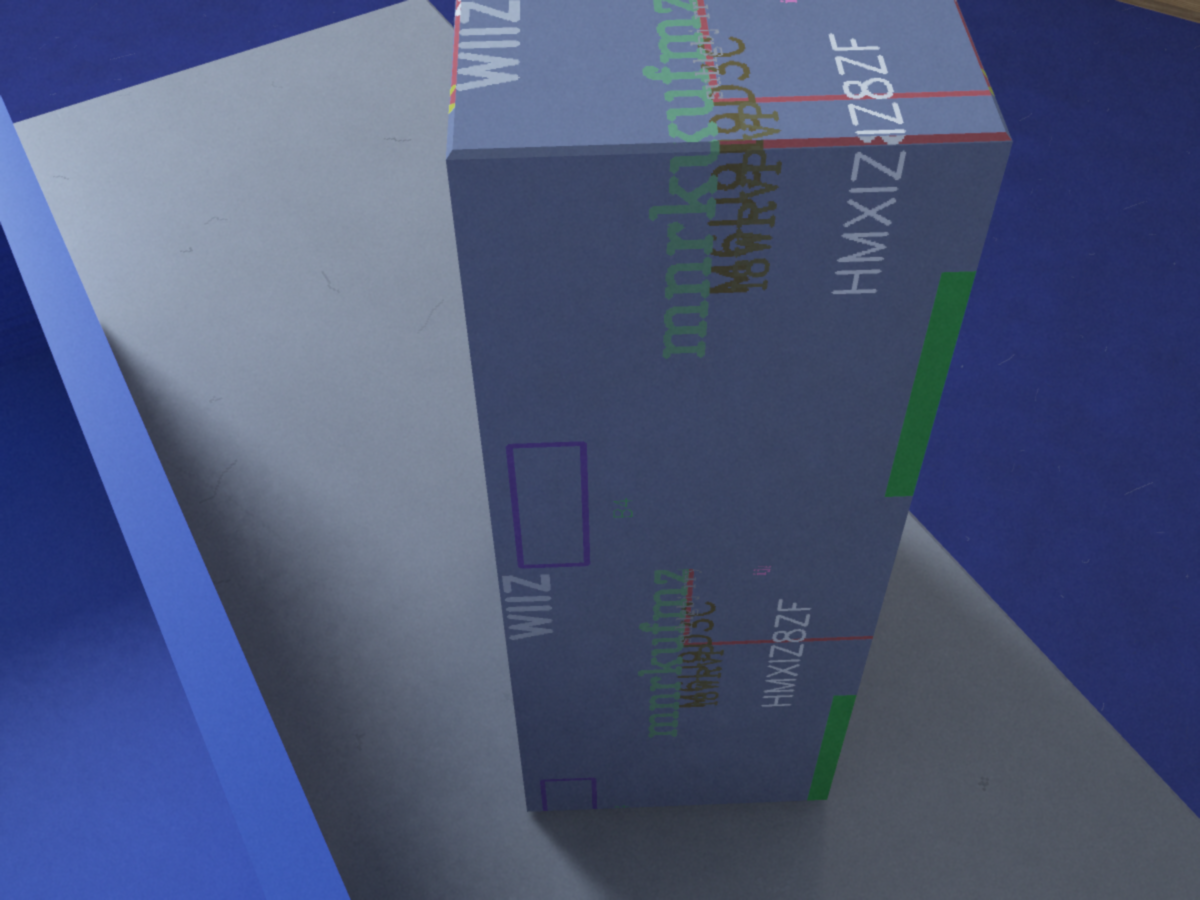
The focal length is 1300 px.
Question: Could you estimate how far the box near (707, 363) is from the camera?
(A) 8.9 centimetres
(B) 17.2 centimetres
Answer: B

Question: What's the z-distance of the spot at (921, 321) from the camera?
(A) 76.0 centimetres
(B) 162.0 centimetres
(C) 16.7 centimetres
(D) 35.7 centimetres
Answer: C

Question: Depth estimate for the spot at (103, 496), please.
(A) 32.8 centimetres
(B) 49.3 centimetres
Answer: A

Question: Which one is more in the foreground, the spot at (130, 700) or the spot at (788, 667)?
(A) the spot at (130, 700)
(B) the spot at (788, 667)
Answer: B

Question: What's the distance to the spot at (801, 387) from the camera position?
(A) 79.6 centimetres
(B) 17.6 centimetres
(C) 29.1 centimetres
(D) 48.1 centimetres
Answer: B

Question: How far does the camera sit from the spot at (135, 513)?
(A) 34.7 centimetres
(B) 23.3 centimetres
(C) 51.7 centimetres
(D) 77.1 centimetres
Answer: B

